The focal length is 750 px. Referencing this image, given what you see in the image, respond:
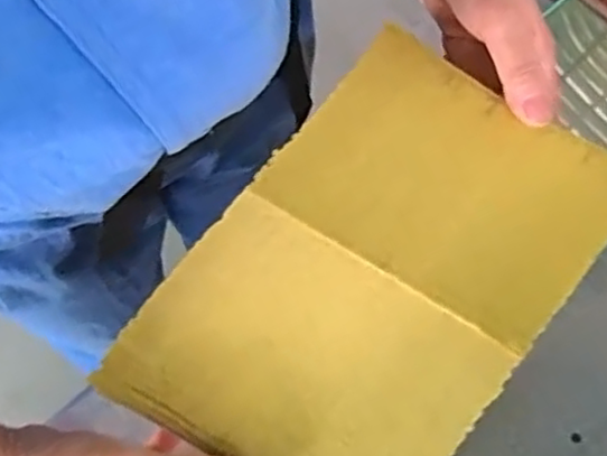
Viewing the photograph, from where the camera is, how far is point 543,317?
0.37 m

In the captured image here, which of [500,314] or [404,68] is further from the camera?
[404,68]

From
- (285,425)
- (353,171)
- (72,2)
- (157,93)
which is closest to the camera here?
(72,2)

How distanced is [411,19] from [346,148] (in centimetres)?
110.7

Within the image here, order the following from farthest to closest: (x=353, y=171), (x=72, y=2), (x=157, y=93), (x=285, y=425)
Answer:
1. (x=353, y=171)
2. (x=285, y=425)
3. (x=157, y=93)
4. (x=72, y=2)

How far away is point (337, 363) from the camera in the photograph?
0.36 m

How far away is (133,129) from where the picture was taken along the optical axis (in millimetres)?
253

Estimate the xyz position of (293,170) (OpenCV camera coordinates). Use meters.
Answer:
(-0.005, -0.030, 0.398)

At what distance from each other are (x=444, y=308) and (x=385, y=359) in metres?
0.04

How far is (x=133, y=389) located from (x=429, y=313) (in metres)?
0.15

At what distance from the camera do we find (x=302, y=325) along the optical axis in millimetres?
370

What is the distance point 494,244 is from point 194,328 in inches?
6.15

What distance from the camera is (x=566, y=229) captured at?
0.38 metres

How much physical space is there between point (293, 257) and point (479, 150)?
11.4 centimetres

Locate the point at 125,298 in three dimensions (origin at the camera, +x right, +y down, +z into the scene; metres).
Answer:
(-0.169, 0.067, 0.705)

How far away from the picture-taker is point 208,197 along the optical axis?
2.365 feet

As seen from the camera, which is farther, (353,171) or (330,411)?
(353,171)

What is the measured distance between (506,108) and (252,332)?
0.18 meters

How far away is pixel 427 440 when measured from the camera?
353 millimetres

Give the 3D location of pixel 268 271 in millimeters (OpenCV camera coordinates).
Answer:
(-18, 22, 378)

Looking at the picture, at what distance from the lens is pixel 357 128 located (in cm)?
40.7

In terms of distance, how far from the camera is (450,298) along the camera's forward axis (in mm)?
372

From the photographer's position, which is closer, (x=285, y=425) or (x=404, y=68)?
(x=285, y=425)
